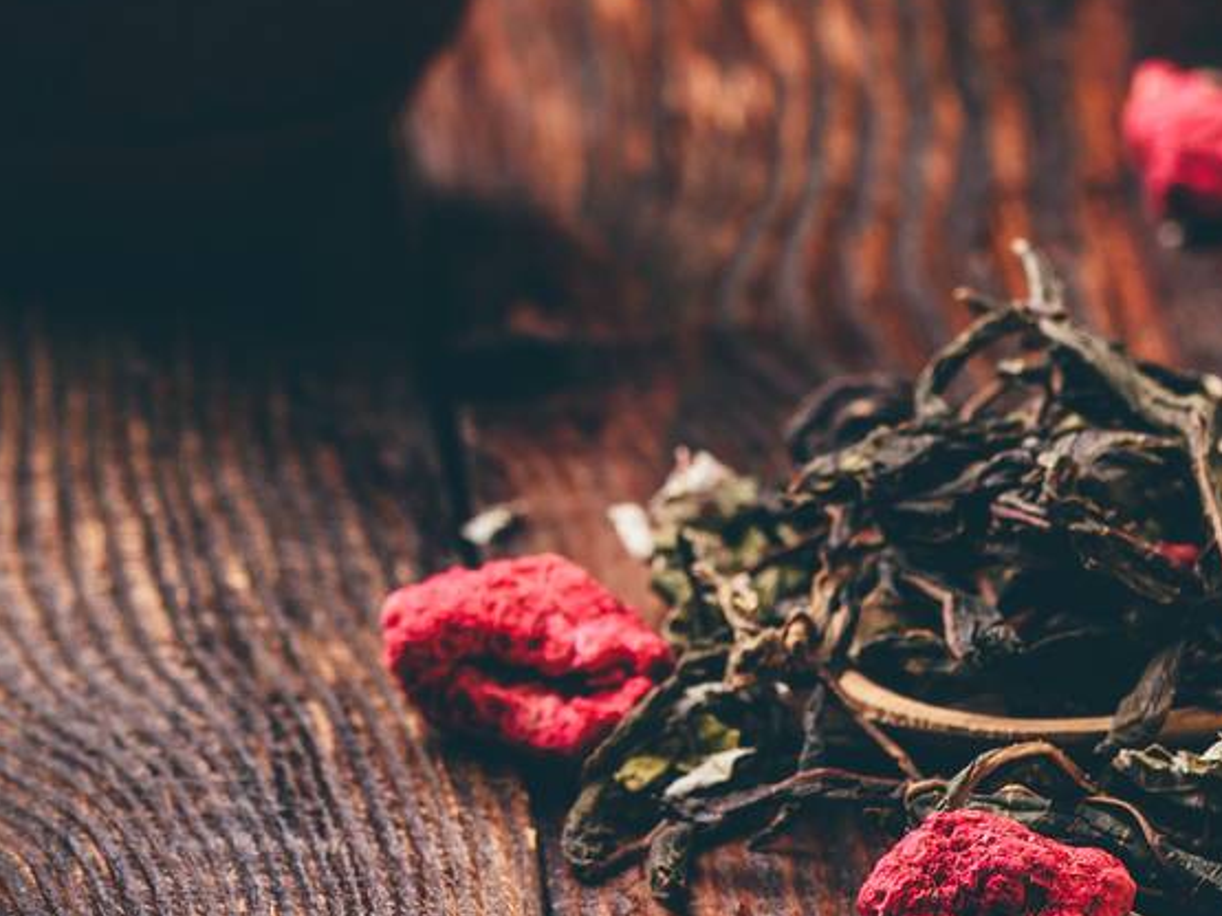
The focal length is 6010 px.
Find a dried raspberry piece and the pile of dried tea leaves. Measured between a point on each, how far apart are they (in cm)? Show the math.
Dried raspberry piece: pixel (520, 655), depth ≈ 41.4 cm
Pile of dried tea leaves: pixel (1093, 641), depth ≈ 41.2 cm
Offset across the image ≈ 3.9 cm
Depth offset = 41.4 - 41.2 = 0.2 cm
Total distance = sqrt(offset across the image^2 + depth offset^2) = sqrt(3.9^2 + 0.2^2) = 3.9 cm
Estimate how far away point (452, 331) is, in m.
0.476
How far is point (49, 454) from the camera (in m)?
0.455
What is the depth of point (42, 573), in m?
0.438
